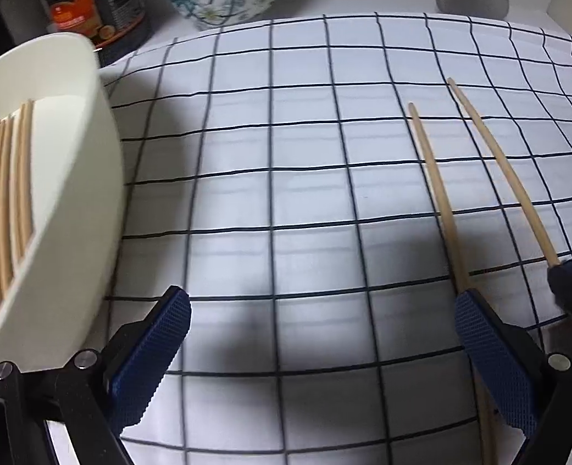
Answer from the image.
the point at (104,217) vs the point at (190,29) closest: The point at (104,217).
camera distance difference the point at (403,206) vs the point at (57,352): 6.1 cm.
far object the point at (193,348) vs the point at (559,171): The point at (559,171).
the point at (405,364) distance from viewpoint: 14.9 cm.
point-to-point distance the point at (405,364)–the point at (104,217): 16.5 cm.
